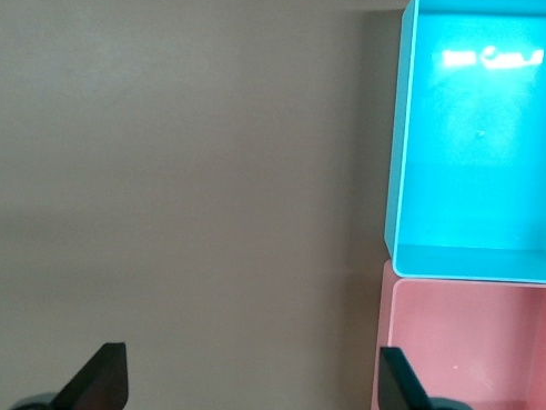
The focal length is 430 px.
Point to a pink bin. (481, 351)
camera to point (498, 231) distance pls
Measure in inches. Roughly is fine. 22
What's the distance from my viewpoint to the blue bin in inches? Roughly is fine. 18
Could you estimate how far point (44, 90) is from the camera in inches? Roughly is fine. 22
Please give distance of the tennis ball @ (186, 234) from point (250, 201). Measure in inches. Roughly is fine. not visible
